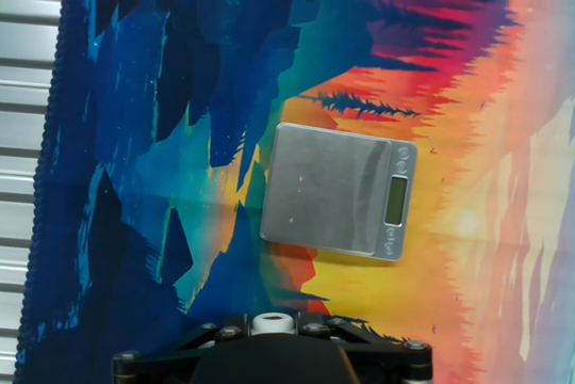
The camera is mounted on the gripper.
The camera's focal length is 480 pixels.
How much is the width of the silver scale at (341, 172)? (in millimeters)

That'd be about 114 mm.

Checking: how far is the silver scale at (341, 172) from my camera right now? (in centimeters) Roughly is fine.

I'd estimate 39 cm.

